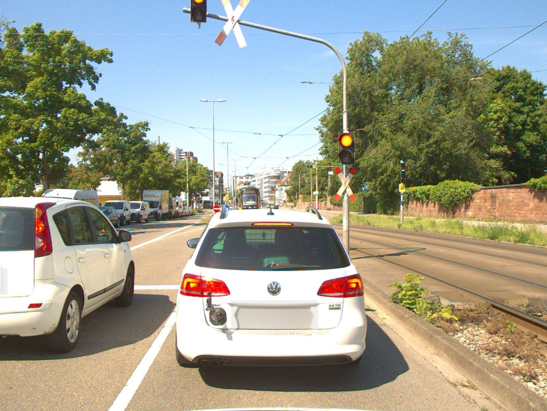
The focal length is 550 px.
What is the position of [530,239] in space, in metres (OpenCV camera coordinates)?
(8.02, 1.00, 17.43)

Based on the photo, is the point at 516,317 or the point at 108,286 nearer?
the point at 108,286

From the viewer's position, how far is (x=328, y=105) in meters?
59.5

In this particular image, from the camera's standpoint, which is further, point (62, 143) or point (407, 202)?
point (407, 202)

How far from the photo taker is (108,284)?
686 centimetres

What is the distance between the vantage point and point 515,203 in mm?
30815

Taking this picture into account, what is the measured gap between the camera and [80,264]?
5872 mm

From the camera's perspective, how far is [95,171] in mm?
45610

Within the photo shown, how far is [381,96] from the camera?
55178 millimetres

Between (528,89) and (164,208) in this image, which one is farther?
(528,89)

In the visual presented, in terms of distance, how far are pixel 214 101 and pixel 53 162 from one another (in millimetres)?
18598

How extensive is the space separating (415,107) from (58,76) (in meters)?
31.7

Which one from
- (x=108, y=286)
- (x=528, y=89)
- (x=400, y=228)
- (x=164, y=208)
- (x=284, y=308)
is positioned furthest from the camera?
(x=528, y=89)

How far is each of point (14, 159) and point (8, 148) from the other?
5.63 m

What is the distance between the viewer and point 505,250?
15.7 m

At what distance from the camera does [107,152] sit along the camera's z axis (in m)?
45.5

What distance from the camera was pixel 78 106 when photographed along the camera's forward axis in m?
31.9

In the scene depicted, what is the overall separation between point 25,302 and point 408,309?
4.68 meters

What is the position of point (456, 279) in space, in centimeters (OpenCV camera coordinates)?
(326, 125, 992)

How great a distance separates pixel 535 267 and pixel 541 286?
2763 mm

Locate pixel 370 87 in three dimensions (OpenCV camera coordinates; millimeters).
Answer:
(9714, -11231, 55330)

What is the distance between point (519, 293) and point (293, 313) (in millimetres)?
5263

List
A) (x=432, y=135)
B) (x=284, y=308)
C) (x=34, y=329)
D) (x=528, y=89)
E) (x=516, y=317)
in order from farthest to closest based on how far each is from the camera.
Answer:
1. (x=528, y=89)
2. (x=432, y=135)
3. (x=516, y=317)
4. (x=34, y=329)
5. (x=284, y=308)
